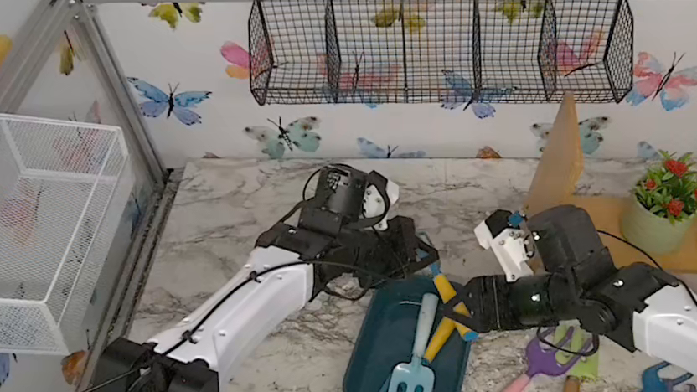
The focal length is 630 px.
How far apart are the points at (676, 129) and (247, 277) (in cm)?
89.9
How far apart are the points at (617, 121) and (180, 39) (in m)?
0.793
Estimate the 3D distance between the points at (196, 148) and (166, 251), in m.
0.238
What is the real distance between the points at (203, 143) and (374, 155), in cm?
33.3
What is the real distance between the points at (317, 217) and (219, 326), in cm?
21.1
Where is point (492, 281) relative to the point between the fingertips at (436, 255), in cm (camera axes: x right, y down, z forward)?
6.3, 2.6, -14.3
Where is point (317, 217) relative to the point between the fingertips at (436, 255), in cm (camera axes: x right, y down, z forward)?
-13.5, -4.8, -16.6
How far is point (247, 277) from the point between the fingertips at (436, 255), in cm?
33.8
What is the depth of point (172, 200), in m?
1.198
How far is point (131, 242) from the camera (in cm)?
119.1
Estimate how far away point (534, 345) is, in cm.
97.9
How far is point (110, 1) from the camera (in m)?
0.985
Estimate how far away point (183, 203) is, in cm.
119.0
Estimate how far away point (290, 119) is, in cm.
120.3
